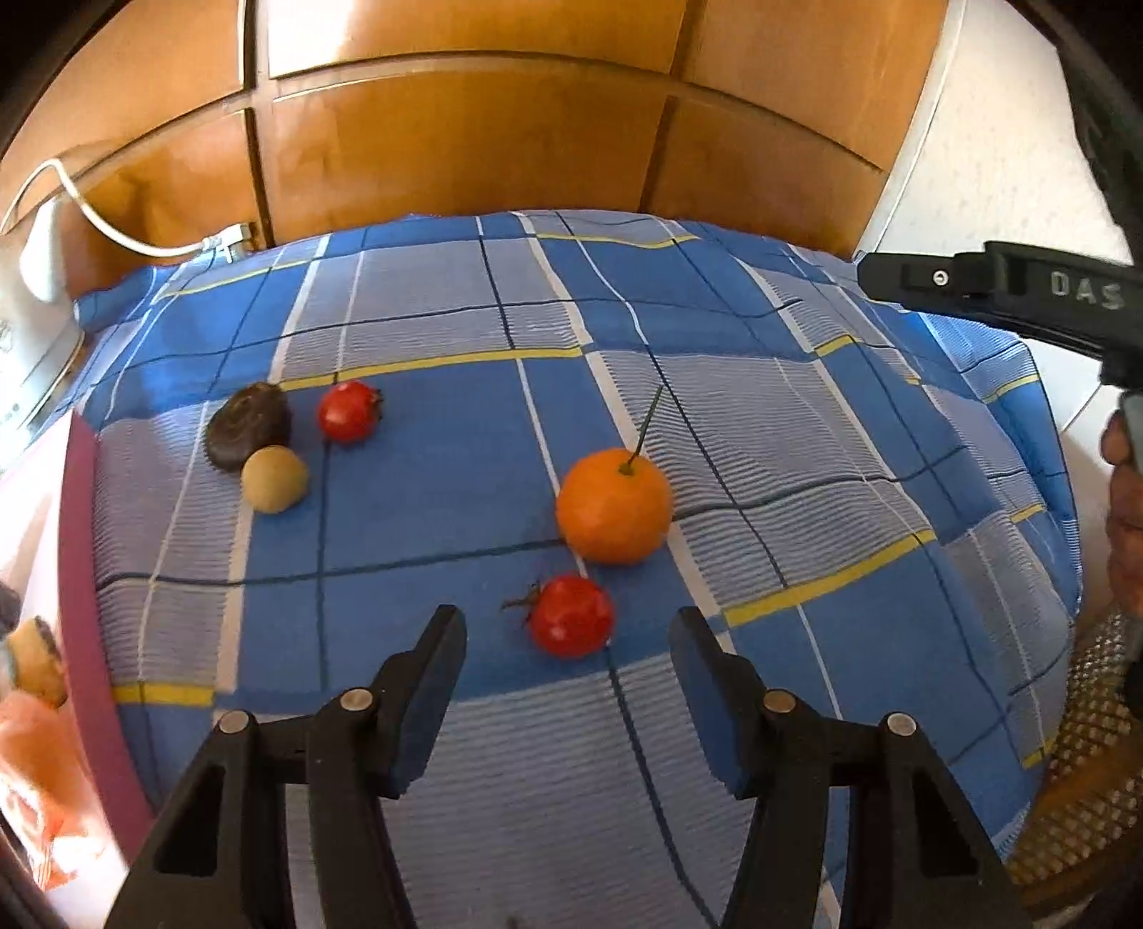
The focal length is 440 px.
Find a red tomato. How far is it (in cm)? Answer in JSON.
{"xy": [574, 617], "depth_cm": 12.6}
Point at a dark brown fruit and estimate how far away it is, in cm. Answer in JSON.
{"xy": [248, 426], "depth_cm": 14.6}
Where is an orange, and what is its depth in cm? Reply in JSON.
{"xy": [615, 506], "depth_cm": 14.0}
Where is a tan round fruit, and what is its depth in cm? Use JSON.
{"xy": [273, 479], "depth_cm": 13.7}
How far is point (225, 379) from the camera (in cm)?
18.3
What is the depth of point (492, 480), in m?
0.175
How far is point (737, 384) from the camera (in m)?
0.236
